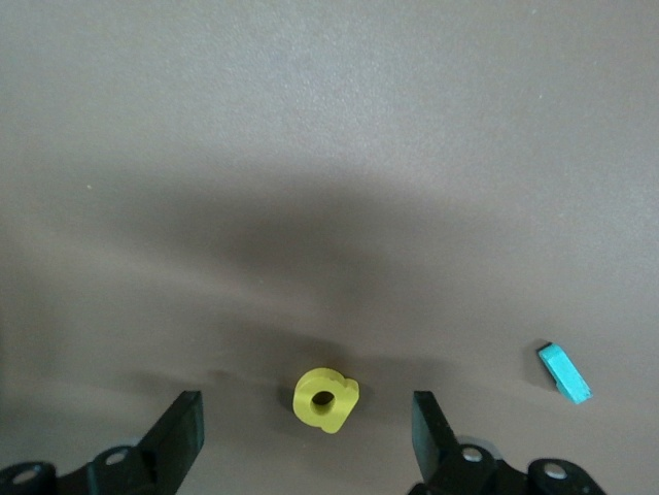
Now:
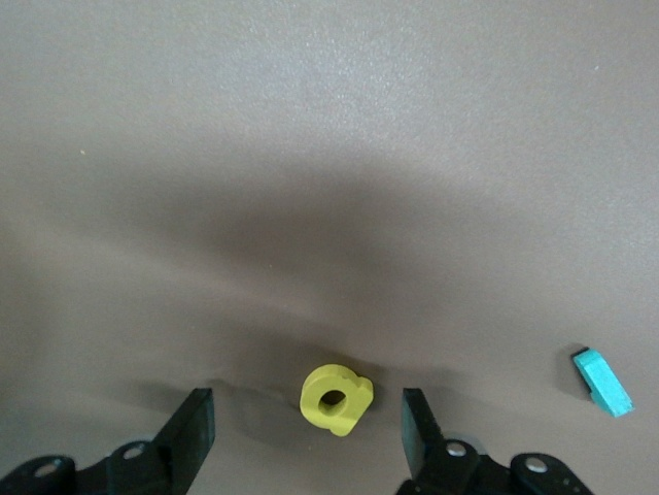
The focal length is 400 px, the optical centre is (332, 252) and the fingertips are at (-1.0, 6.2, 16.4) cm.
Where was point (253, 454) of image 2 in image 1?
[250, 448]
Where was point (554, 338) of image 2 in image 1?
[520, 335]
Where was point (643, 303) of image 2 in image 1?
[596, 301]
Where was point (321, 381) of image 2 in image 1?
[312, 383]
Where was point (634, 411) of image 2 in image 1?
[593, 398]
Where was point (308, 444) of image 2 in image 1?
[301, 440]
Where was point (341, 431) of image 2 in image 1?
[331, 429]
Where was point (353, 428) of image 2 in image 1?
[342, 426]
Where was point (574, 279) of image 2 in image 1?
[535, 282]
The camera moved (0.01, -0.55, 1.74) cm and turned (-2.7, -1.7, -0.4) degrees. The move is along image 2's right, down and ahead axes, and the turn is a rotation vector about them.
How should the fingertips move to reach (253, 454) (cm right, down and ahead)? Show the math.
Same point in image 1: (250, 448)
Lens distortion: small
With the camera's turn undone = (250, 448) rotated by (2.7, 1.7, 0.4) degrees = (263, 424)
Disparity in y = 424 - 454 = -30 px
Pixels from centre = 424 - 252 = 172 px
Depth = (focal length · move down - pixels from centre · move ahead) / disparity = (400 · (-0.55) - 172 · 1.74) / (-30) = (-220 - 299.28) / (-30) = -519.28 / (-30) = 17.3 cm
Right of the camera = (x - centre x) · depth / focal length = (253 - 332) · 17.3 / 400 = -3.4 cm
Down from the camera = (y - centre y) · depth / focal length = (454 - 252) · 17.3 / 400 = 8.7 cm
From the fingertips = (right, down, depth) - fingertips = (-3.4, 8.7, 17.3) - (-1.0, 6.2, 16.4) = (-2.4, 2.5, 0.9) cm
Between the fingers? no
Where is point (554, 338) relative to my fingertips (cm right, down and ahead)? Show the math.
Same point in image 1: (520, 335)
Lens distortion: small
With the camera's turn undone = (520, 335) rotated by (2.7, 1.7, 0.4) degrees = (532, 318)
Disparity in x = 532 - 554 = -22 px
Pixels from centre = 532 - 332 = 200 px
Depth = (focal length · move right - pixels from centre · move ahead) / disparity = (400 · 0.01 - 200 · 1.74) / (-22) = (4 - 348) / (-22) = -344 / (-22) = 15.6 cm
Right of the camera = (x - centre x) · depth / focal length = (554 - 332) · 15.6 / 400 = 8.7 cm
Down from the camera = (y - centre y) · depth / focal length = (338 - 252) · 15.6 / 400 = 3.4 cm
From the fingertips = (right, down, depth) - fingertips = (8.7, 3.4, 15.6) - (-1.0, 6.2, 16.4) = (9.7, -2.8, -0.8) cm
Between the fingers? no
